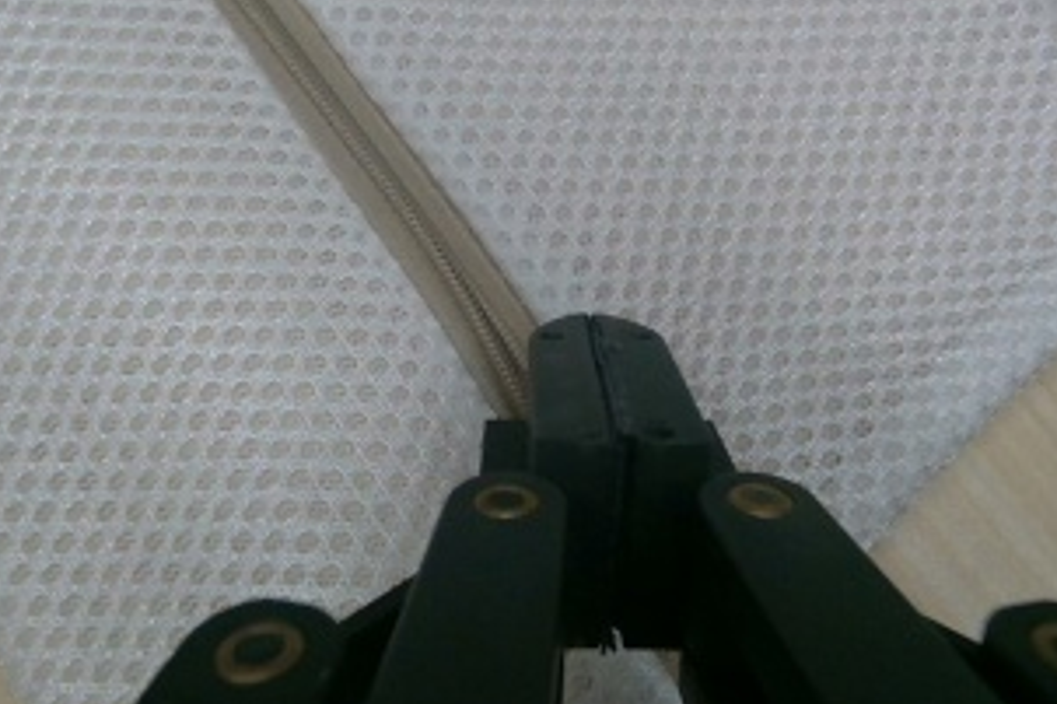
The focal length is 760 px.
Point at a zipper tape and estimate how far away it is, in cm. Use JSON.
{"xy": [362, 145], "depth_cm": 12.1}
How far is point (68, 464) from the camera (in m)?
0.108
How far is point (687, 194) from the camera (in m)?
0.119
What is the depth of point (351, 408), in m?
0.110
